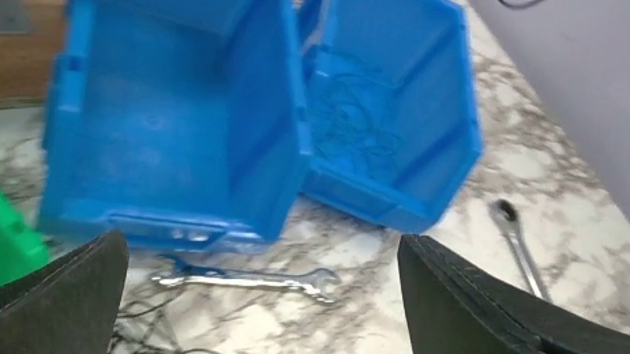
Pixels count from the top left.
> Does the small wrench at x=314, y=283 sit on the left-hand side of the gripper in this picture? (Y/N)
N
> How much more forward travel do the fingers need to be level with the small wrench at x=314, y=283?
About 0.126m
